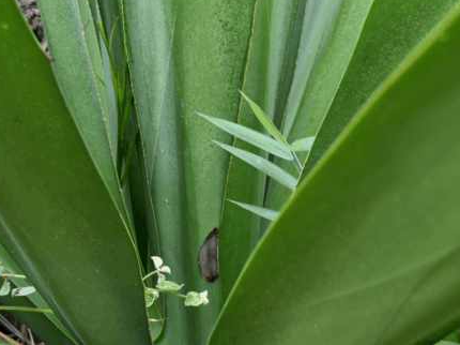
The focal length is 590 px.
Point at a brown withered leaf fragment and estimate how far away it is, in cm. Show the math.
Pixel: (209, 257)
Edges: (208, 281), (214, 228)
Apparent size = √((214 - 208)² + (281 - 228)²) = 53 px
Physical size ≈ 4.2 cm
Distance = focal length · physical size / apparent size = 590 · 4.2 / 53 = 46.8 cm
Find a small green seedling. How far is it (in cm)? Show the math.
Pixel: (170, 287)
Edges: (146, 275), (205, 304)
Apparent size = √((205 - 146)² + (304 - 275)²) = 66 px
Physical size ≈ 4.5 cm
Distance = focal length · physical size / apparent size = 590 · 4.5 / 66 = 40.2 cm
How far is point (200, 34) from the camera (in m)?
0.428
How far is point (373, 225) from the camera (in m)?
0.237
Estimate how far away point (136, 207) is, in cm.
50.5
